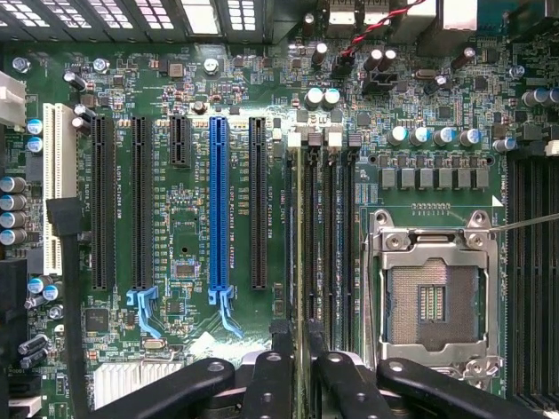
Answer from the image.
I want to know how far the point at column 239, row 116 is from the CPU socket at column 431, row 294. Report lengths in m. Answer: Approx. 0.143m.
Depth to the point at column 401, row 65, please. Report lengths in m. Answer: Approx. 0.194m.
Measure the straight-line distance from the point at column 66, row 385 to the point at column 401, row 65. Report lengths in m. Answer: Approx. 0.254m.
From this vantage point, how far off is the CPU socket at column 431, row 294 in m? Answer: Approx. 0.191m.
Depth to the point at column 480, row 286, please. Report lengths in m. Answer: Approx. 0.193m.
